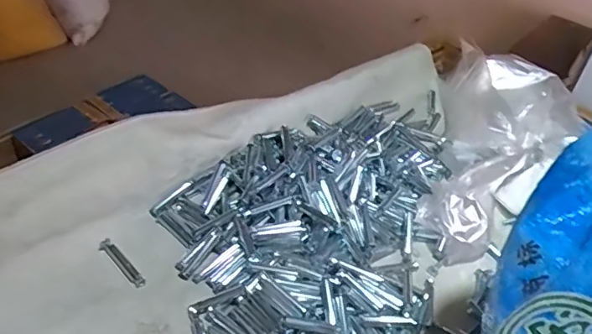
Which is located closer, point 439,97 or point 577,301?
point 577,301

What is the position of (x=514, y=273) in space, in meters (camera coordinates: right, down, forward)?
(0.122, 0.060, 0.288)

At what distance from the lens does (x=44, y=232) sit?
0.480 m

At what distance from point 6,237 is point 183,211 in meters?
0.166

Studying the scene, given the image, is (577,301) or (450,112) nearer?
(577,301)

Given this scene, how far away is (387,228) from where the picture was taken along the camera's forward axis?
0.563 meters

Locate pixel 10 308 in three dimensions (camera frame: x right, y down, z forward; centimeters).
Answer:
(-24.6, 12.2, 44.4)

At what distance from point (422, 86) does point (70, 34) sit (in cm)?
135.7

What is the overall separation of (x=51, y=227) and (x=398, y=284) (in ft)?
1.110

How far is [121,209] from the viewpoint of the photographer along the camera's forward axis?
0.526 meters

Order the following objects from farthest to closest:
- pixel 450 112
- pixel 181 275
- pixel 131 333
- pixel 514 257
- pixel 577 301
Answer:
1. pixel 450 112
2. pixel 181 275
3. pixel 131 333
4. pixel 514 257
5. pixel 577 301

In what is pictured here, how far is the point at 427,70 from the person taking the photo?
799mm

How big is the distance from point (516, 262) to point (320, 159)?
0.328 m

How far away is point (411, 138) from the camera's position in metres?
0.686

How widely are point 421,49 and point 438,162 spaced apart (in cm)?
24.3

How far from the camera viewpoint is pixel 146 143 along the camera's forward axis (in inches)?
20.97

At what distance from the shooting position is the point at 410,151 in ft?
2.132

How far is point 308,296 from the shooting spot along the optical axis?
481mm

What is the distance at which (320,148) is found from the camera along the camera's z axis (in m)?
0.618

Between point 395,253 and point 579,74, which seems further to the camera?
point 579,74

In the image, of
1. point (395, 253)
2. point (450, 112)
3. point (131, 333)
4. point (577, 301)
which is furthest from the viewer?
point (450, 112)

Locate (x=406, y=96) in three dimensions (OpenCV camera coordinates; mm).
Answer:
(163, -105, 763)

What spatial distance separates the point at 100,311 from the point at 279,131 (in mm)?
283
